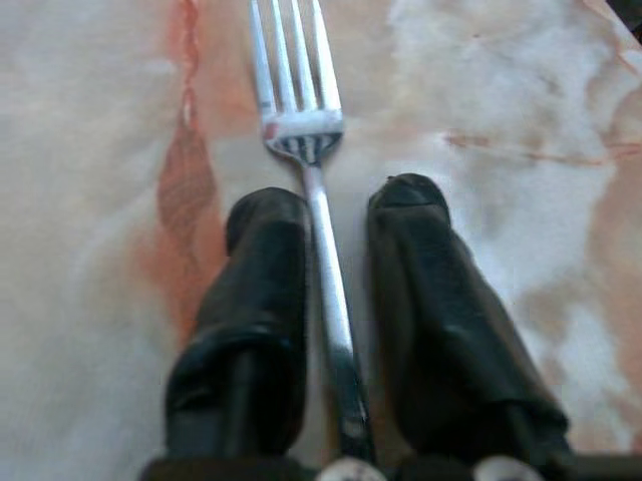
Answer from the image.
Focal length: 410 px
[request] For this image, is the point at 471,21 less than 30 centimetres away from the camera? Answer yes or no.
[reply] yes
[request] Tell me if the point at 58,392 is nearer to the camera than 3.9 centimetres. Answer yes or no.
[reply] no
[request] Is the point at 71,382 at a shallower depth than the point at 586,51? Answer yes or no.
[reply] yes
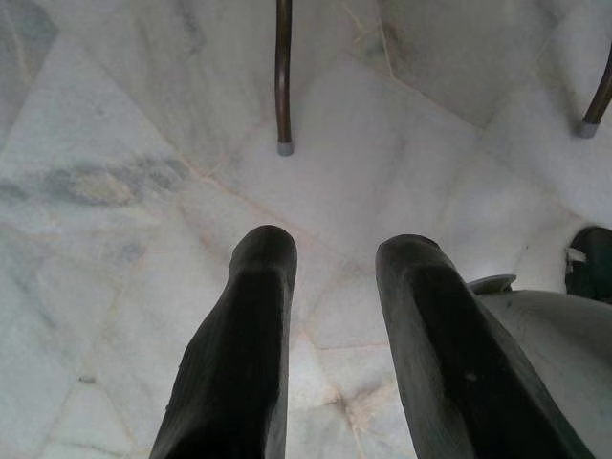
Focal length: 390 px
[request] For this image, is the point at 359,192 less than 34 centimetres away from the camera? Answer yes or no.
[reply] no
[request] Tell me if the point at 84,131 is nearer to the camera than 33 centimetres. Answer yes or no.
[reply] no
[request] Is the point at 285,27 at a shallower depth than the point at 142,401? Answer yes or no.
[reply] yes
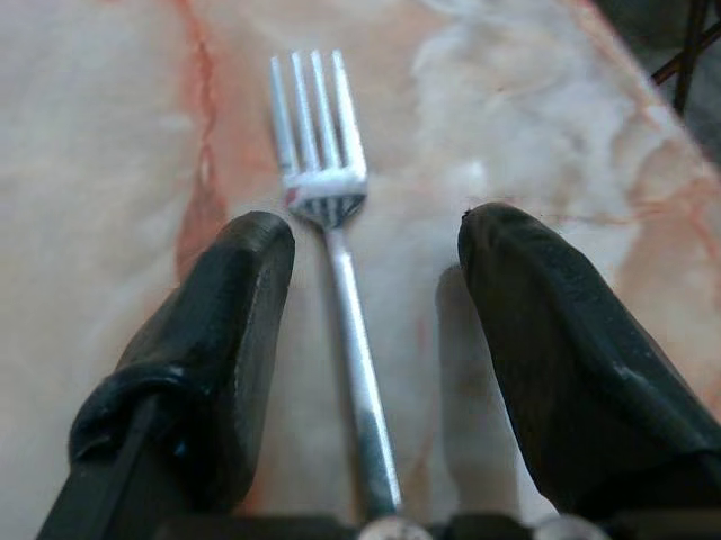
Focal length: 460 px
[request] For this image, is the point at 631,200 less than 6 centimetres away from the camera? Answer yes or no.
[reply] no
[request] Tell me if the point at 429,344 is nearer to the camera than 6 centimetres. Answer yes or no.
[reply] no
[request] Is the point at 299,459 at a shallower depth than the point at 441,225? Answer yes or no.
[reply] yes
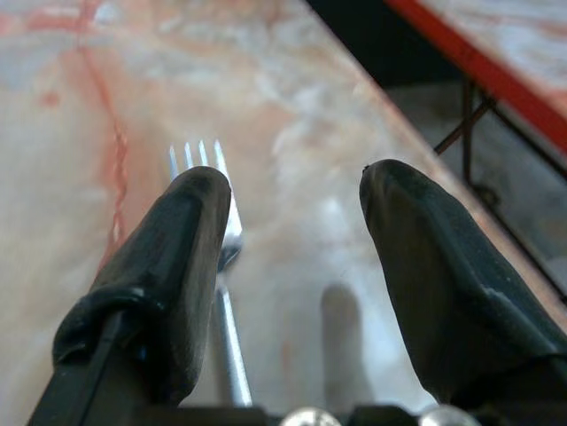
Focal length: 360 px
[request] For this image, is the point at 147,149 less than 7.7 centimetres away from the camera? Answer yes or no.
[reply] no
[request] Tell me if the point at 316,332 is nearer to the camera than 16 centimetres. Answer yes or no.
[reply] yes
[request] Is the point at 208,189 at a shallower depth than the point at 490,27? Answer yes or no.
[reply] yes
